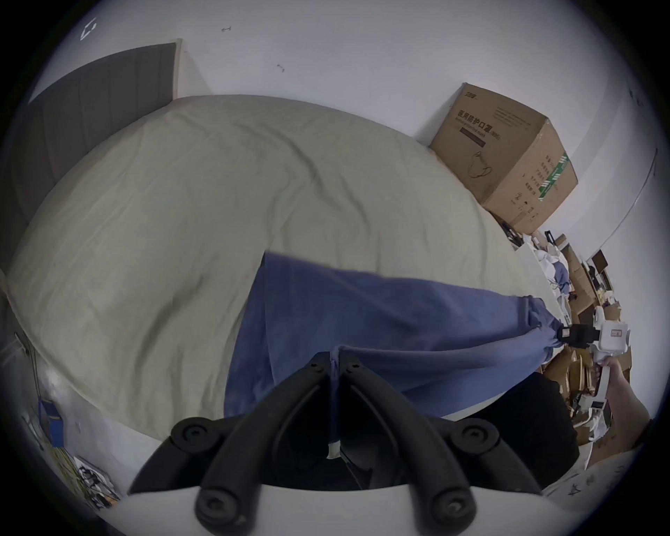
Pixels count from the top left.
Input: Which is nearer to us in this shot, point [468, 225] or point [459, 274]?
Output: Point [459, 274] is closer to the camera.
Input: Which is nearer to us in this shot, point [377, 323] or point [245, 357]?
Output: Point [245, 357] is closer to the camera.
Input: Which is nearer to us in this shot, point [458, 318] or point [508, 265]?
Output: Point [458, 318] is closer to the camera.
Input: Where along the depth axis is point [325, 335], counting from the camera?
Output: Close to 6.8 in.
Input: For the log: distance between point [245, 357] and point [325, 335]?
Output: Just about 2.9 in.
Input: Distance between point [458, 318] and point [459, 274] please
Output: Approximately 4.0 in.
